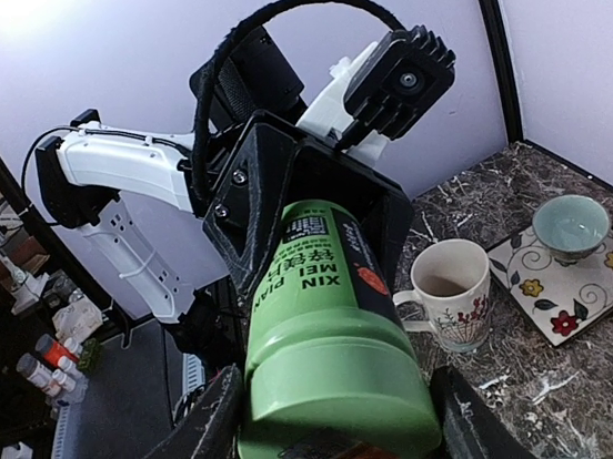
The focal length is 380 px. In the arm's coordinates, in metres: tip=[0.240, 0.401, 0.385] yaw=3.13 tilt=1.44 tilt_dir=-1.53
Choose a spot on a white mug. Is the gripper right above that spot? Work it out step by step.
White mug: pixel (451, 271)
Going straight down, the gripper lands at: (339, 386)
Gap right in the image ≈ 0.053 m
Gap up in the image ≈ 0.279 m
Image right, in the arm's axes = (cos(yaw), sin(yaw)) = (cos(3.13), sin(3.13)) = (-1.000, 0.012)
Image up, in the arm's axes = (-sin(yaw), cos(yaw)) = (-0.012, -1.000)
Move = gap right · image right + gap up · image up = 0.053 · (-1.000, 0.012) + 0.279 · (-0.012, -1.000) = (-0.056, -0.278) m
Goal = tip + move = (0.240, 0.401) + (-0.056, -0.278) = (0.184, 0.123) m
Distance to move = √((-0.056)² + (-0.278)²) = 0.284 m
Lined up (within 0.02 m)? 0.284 ≥ 0.02, so no
